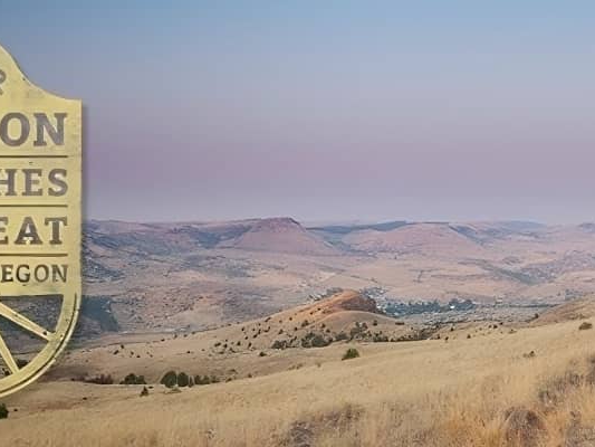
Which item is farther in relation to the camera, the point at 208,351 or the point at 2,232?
the point at 208,351

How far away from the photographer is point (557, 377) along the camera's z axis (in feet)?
28.2

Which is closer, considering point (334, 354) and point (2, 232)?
point (2, 232)

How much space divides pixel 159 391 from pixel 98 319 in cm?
5867

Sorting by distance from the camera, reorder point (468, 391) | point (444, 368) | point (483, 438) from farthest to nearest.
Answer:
1. point (444, 368)
2. point (468, 391)
3. point (483, 438)

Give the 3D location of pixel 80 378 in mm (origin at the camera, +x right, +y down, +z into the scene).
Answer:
(-9682, 7065, 35210)

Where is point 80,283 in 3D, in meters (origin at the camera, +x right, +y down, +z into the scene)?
(-2.60, 0.73, 9.46)

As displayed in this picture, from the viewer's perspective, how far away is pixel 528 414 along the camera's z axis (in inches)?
298

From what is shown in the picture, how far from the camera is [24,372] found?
9.66 meters

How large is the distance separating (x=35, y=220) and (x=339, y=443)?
4.59 m

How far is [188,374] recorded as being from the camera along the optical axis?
1246 inches

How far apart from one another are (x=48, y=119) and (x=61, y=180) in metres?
0.80

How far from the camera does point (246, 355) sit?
3441 centimetres

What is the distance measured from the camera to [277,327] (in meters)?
52.6

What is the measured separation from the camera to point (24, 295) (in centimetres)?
988

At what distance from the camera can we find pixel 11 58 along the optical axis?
379 inches

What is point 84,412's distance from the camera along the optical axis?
17476mm

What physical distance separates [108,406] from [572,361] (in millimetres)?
13429

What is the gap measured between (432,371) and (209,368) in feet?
58.8

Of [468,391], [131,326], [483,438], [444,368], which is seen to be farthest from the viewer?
[131,326]

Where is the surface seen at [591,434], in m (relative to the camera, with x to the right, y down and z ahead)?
(2.92, 2.11, 6.88)

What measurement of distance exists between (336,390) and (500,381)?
239 inches

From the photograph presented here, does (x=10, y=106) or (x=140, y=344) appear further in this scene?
(x=140, y=344)
